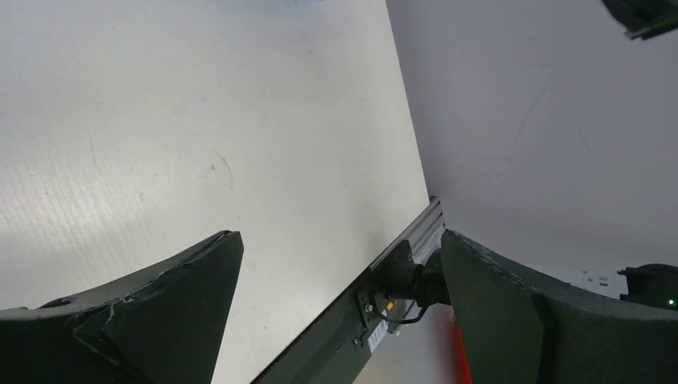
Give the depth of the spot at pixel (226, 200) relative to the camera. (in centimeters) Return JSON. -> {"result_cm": 37.4}
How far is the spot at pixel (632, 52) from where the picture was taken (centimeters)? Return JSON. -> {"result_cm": 56.4}
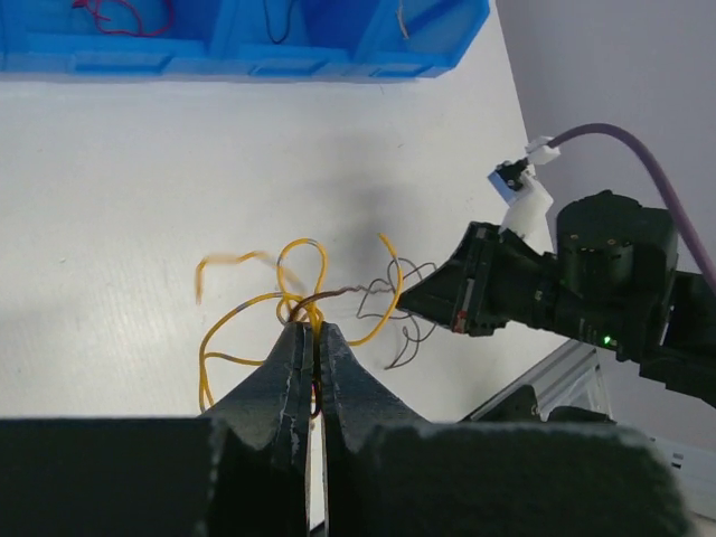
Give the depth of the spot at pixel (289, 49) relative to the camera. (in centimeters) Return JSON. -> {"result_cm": 42.5}
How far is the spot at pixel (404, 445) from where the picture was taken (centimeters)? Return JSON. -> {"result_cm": 3.1}
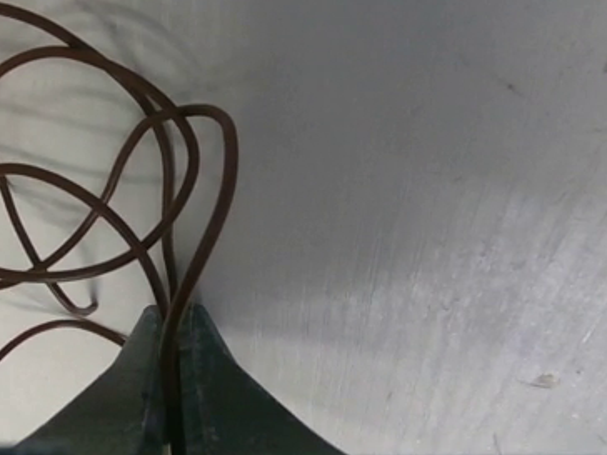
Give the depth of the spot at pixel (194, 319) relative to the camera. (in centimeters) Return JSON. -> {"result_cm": 12.9}
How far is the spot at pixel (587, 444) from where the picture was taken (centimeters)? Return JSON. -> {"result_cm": 13.7}
